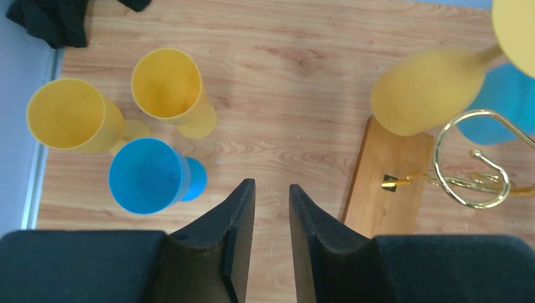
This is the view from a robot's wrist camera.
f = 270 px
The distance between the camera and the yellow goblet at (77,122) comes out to 13.4 in.
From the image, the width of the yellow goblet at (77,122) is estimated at 3.1 in.
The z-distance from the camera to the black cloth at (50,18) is 16.8 in.
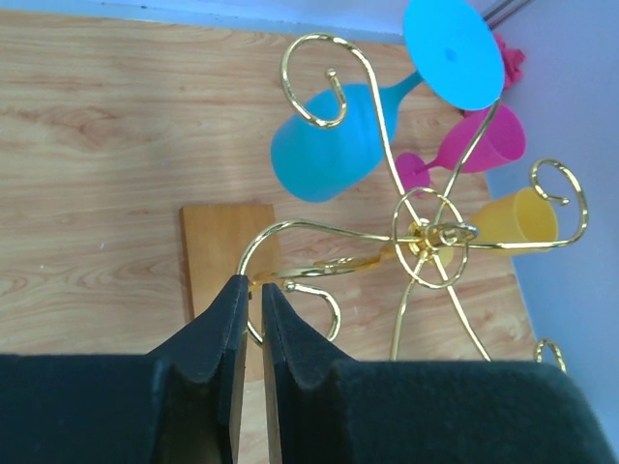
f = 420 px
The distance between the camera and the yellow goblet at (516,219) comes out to 21.7 in.
